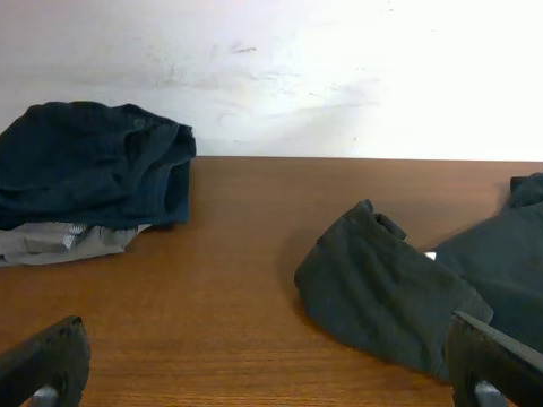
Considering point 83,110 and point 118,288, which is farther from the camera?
point 83,110

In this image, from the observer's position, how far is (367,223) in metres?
0.30

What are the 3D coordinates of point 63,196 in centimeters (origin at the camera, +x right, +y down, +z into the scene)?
(-20.5, -0.7, 36.0)

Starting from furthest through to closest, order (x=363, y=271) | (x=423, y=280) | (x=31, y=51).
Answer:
(x=31, y=51) > (x=363, y=271) > (x=423, y=280)

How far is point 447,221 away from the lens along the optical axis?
463 mm

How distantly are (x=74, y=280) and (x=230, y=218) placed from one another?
0.18 m

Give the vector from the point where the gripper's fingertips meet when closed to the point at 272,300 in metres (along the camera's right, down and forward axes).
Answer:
(0.002, 0.055, 0.244)

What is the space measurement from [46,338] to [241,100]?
542 mm

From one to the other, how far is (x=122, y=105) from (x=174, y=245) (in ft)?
0.91

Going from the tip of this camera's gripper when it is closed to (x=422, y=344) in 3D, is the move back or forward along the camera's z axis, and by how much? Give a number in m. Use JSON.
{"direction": "forward", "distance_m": 0.163}

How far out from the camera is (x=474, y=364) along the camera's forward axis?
0.271 ft

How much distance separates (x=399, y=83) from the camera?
22.39 inches

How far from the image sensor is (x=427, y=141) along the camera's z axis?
2.026 ft

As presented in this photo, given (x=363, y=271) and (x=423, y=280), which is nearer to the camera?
(x=423, y=280)

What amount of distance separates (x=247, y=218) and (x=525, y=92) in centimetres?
48.6

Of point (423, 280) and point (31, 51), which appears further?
point (31, 51)

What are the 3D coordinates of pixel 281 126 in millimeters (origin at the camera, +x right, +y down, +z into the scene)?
(16, -127, 606)

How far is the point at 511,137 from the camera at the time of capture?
61.3 cm

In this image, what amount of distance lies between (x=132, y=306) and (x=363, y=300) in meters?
0.20

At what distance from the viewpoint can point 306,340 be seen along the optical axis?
300 millimetres

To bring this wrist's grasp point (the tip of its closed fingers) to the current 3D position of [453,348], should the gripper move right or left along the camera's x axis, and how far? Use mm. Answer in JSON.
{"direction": "right", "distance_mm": 47}

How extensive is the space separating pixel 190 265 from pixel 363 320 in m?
0.18

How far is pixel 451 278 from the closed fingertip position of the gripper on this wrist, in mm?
213

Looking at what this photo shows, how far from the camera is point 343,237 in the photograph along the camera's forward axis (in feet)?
1.03

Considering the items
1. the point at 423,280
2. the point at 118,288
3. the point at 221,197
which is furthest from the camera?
the point at 221,197

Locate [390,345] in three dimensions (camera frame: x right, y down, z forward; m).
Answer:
(0.088, 0.105, 0.270)

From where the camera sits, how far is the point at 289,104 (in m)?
0.59
